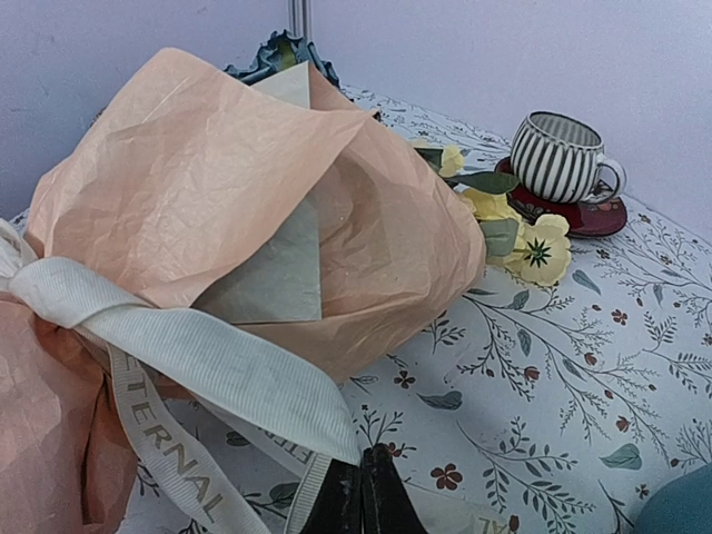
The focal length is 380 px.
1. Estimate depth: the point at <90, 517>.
0.072 m.
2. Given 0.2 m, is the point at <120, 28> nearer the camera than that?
Nope.
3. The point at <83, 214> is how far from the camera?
0.104 m.
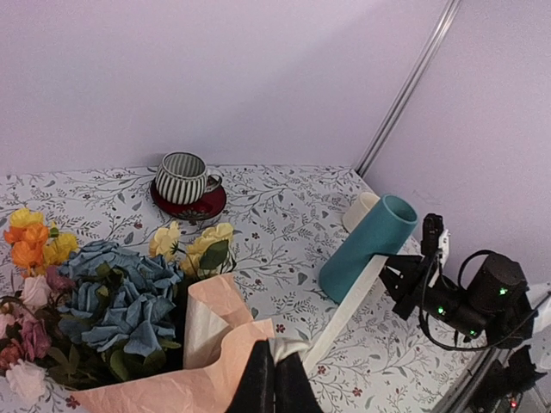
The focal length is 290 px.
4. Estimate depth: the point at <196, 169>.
0.568 m.
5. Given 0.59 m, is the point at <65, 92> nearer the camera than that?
Yep.
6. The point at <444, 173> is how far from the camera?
0.761 m.
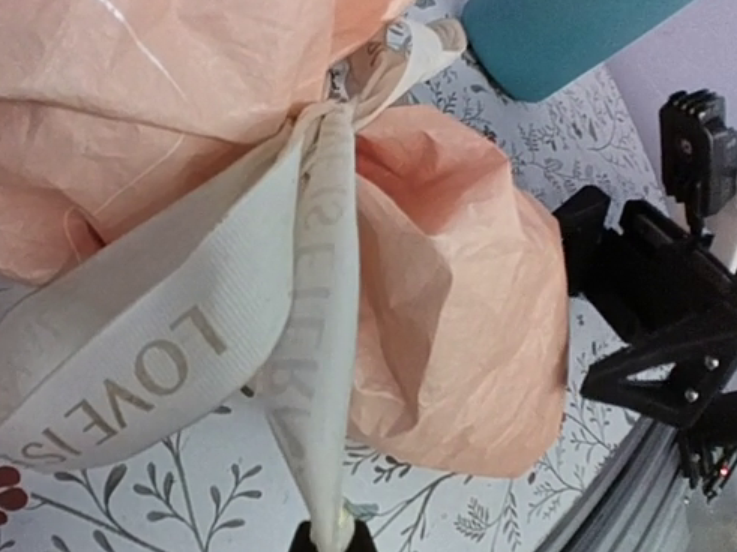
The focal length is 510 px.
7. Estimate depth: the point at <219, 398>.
0.087 m.
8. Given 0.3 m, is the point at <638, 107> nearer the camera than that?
Nope.
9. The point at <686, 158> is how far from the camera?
0.203 m.
